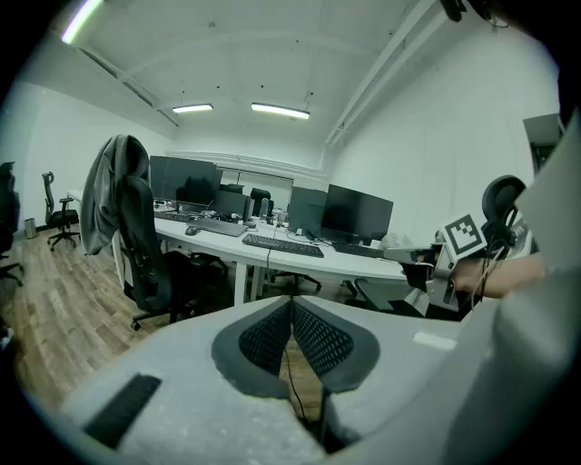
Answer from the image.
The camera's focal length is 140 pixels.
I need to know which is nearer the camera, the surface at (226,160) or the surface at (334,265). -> surface at (334,265)
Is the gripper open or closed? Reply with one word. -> Closed
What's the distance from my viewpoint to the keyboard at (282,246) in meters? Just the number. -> 0.72
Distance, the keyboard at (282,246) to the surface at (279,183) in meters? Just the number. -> 3.72
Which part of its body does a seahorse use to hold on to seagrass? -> Its tail
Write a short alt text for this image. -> Gripper's view of an office with desks and monitors
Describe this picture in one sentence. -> A wide-angle view from a gripper shows a white-walled office with a wood-look floor, white desks holding monitors and keyboards, and several black office chairs, one with a grey garment draped over it.
